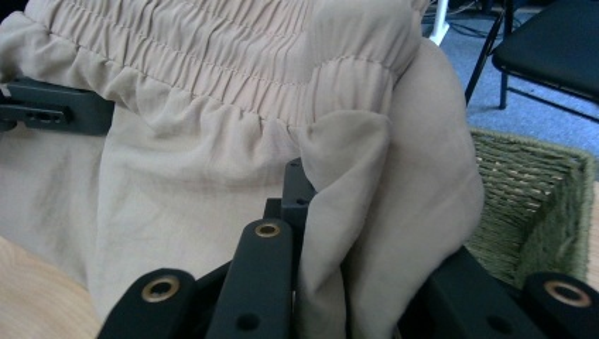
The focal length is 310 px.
From this vantage point, how far off is the spot at x=451, y=267 in centimeters? Number only. -> 6.1
In the actual world, the spot at x=178, y=290 is how far from the spot at x=451, y=267 in centimeters? Number only. -> 5.3
Find the distance between the spot at x=507, y=149 and the spot at x=564, y=41. [centimeters] Number only. -> 76.2
Would the spot at x=564, y=41 be more than 200 centimeters from the camera in this shot? -> No
Measure the spot at x=414, y=260 to the spot at x=584, y=178, straight line. [centimeters] Number only. -> 22.7
